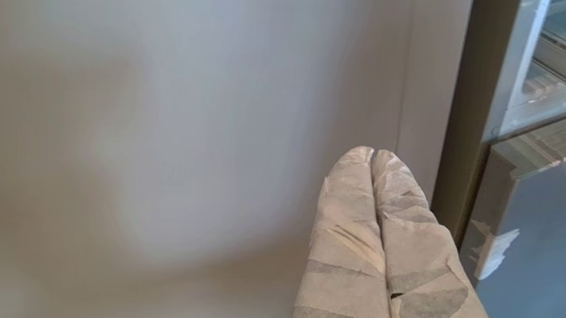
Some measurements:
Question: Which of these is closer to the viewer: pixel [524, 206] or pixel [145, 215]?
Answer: pixel [145, 215]

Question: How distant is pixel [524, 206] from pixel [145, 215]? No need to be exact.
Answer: about 42 cm

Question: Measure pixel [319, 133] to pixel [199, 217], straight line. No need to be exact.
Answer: about 14 cm

